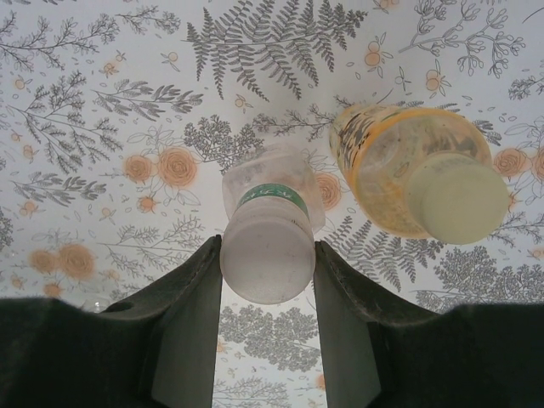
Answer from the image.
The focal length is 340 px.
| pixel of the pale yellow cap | (456, 198) |
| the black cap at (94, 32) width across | No black cap in this image. |
